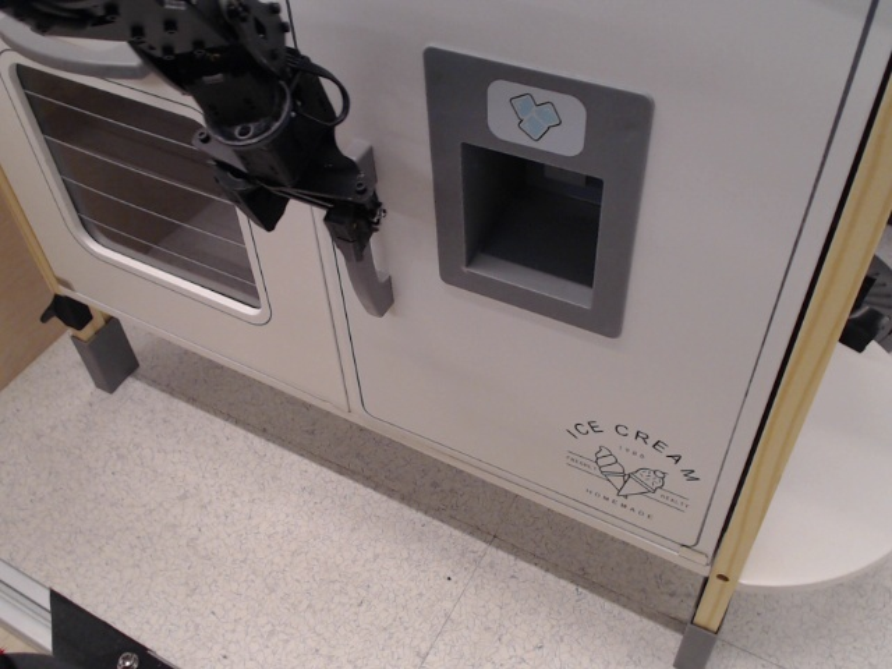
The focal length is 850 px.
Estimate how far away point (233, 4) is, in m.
0.309
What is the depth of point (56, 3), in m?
0.246
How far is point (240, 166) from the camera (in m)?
0.419
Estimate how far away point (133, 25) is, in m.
0.283
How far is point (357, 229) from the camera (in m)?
0.429
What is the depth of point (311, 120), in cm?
40.1
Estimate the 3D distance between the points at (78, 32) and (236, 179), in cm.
15.6
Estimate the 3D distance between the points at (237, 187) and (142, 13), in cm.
16.7
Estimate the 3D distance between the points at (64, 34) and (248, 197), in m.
0.168
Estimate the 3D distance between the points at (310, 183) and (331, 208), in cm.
1.9
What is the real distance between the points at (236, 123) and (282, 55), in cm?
3.6
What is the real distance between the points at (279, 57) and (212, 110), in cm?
3.6
